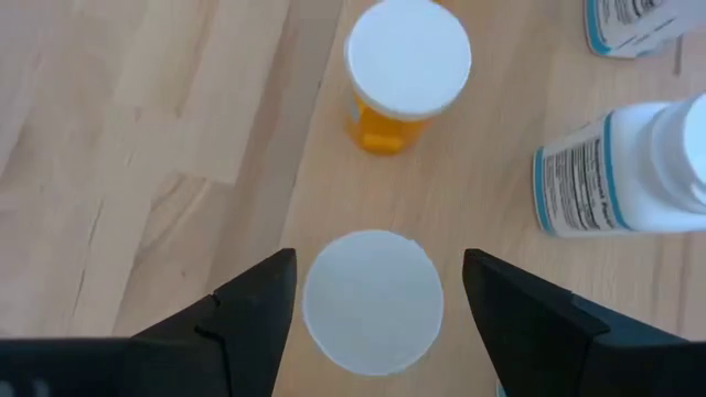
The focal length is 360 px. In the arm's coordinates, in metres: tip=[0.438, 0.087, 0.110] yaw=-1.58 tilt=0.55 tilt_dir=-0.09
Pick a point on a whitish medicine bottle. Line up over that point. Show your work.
Whitish medicine bottle: at (621, 172)
Spot straight below the gripper: (386, 261)
Offset right in the picture ≈ 0.093 m
Offset up in the picture ≈ 0.034 m
Picture right, in the arm's axes = (cos(yaw), sin(yaw)) = (cos(-1.58), sin(-1.58)) = (-0.009, -1.000)
Picture up, in the arm's axes = (-sin(yaw), cos(yaw)) = (1.000, -0.009)
Move = offset right × picture right + offset up × picture up = 0.093 × (-0.009, -1.000) + 0.034 × (1.000, -0.009) = (0.033, -0.093) m
New position = tip + move = (0.438, 0.087) + (0.033, -0.093) = (0.471, -0.006) m
Length of the move = √(0.033² + (-0.093)²) = 0.099 m
Lined up before moving (within 0.02 m)? 0.099 ≥ 0.02, so no
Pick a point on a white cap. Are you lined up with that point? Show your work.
White cap: at (408, 44)
Spot straight below the gripper: (386, 261)
Offset right in the picture ≈ 0.010 m
Offset up in the picture ≈ 0.079 m
Picture right, in the arm's axes = (cos(yaw), sin(yaw)) = (cos(-1.58), sin(-1.58)) = (-0.009, -1.000)
Picture up, in the arm's axes = (-sin(yaw), cos(yaw)) = (1.000, -0.009)
Move = offset right × picture right + offset up × picture up = 0.010 × (-0.009, -1.000) + 0.079 × (1.000, -0.009) = (0.079, -0.011) m
New position = tip + move = (0.438, 0.087) + (0.079, -0.011) = (0.517, 0.076) m
Length of the move = √(0.079² + (-0.011)²) = 0.080 m
Lined up (within 0.02 m)? 0.080 ≥ 0.02, so no
